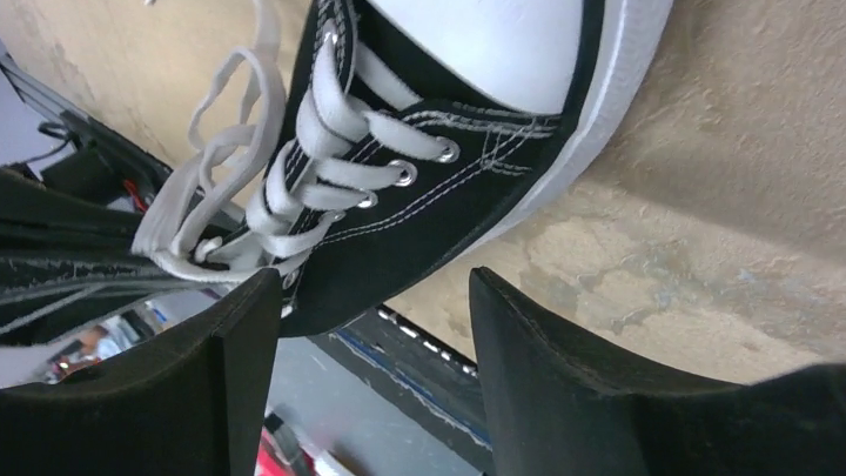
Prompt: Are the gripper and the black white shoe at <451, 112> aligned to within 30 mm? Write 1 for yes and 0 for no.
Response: 0

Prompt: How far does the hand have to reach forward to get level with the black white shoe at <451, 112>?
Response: Roughly 18 mm.

